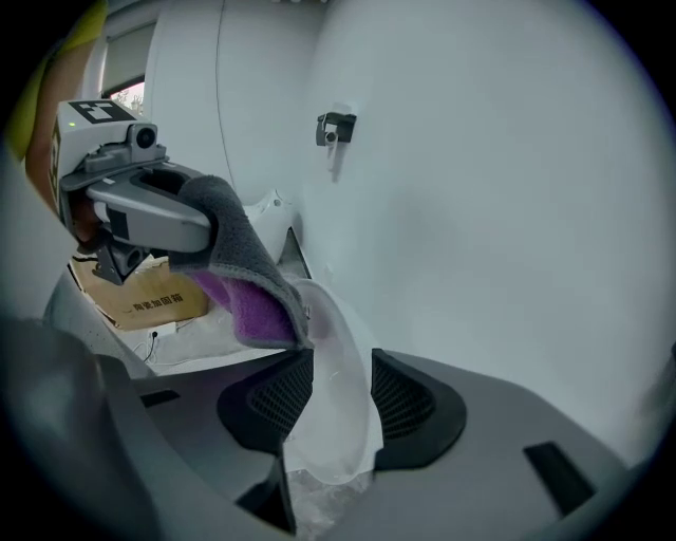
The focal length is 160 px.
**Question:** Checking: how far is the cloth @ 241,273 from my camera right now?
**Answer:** About 0.060m.

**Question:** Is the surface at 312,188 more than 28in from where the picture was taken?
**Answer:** yes

